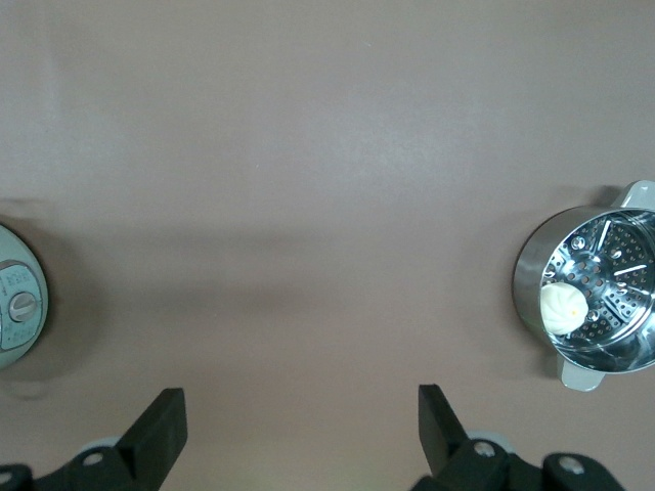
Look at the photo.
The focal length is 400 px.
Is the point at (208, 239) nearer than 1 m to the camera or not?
Yes.

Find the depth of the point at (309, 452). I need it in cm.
66.1 cm.

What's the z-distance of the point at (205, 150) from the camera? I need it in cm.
58.0 cm.

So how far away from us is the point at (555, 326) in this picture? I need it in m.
0.578 m.

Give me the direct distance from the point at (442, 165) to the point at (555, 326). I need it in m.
0.290 m.

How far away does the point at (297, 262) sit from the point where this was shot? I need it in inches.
23.9 in.

